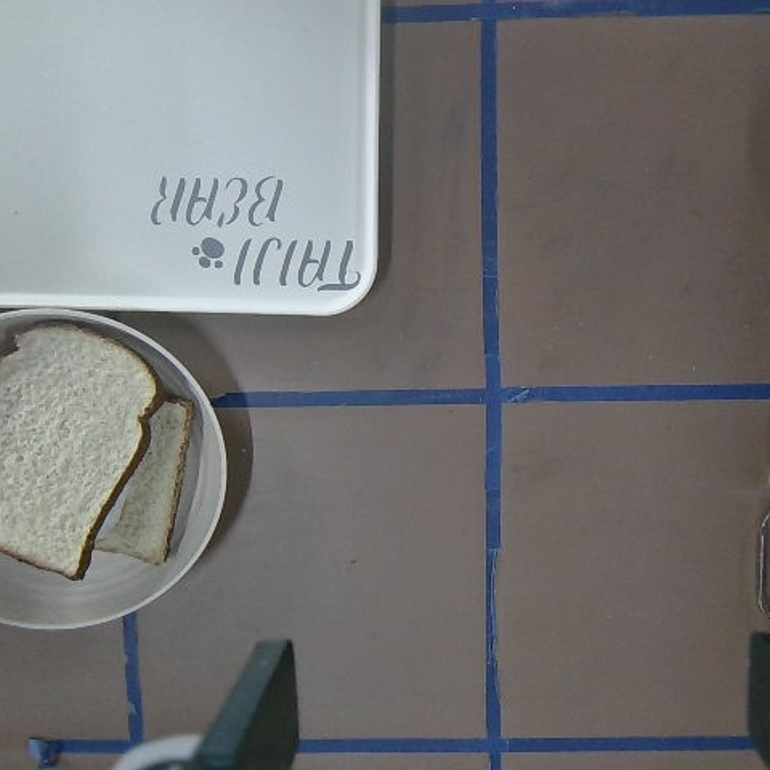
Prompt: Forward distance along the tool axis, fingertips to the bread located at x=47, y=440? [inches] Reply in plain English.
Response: Looking down the gripper's axis, the fingertips are behind the bread located at x=47, y=440 by 12.1 inches.

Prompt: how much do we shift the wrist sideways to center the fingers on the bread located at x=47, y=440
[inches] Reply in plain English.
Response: The left/right gap between the gripper fingers and the bread located at x=47, y=440 measures 10.8 inches to the left.

